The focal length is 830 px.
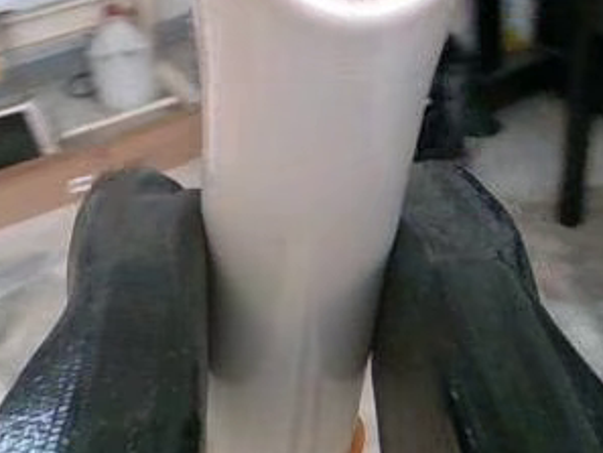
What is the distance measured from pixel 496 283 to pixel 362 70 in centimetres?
2.4

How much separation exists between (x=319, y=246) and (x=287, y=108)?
0.054 ft

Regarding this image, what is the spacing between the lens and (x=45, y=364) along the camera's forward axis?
2.65 inches

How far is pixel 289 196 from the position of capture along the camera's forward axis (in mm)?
76

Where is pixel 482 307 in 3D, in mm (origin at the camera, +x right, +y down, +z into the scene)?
(15, 7, 73)

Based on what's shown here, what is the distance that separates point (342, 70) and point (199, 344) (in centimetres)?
2.7

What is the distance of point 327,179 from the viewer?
75mm

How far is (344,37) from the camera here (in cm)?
6.5

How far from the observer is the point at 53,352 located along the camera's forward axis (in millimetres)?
69

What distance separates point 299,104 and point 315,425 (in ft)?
0.15

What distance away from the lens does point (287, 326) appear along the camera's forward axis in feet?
0.29

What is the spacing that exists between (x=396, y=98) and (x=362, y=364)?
0.04 metres

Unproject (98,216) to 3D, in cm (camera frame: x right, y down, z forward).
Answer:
(-2.2, -0.1, 8.8)

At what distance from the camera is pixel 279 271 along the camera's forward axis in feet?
0.27

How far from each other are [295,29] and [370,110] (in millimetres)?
11

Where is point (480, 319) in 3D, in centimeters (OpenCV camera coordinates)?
(1.5, 0.8, 7.2)

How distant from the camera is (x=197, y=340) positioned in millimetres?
72

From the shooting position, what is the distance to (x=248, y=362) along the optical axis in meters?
0.09
